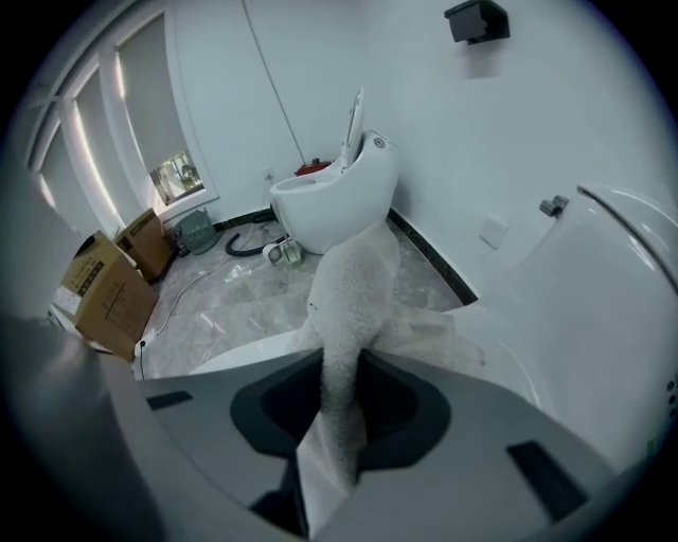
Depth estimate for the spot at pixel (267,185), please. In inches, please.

49.1 inches

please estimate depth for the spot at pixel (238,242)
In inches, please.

46.4 inches

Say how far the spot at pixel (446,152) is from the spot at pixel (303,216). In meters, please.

0.700 meters

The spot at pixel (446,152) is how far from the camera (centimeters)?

51.0 centimeters

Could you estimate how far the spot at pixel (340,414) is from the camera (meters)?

0.085 meters

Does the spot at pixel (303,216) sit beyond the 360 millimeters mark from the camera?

yes

